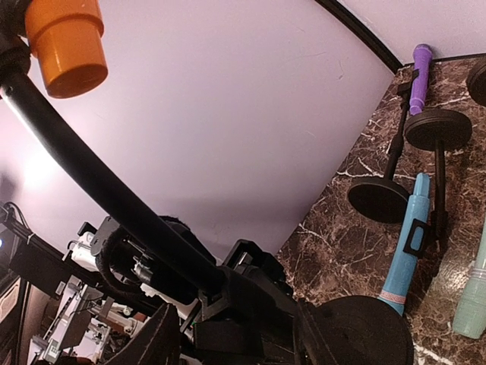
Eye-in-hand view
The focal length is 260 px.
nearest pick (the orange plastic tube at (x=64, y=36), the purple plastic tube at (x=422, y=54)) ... The orange plastic tube
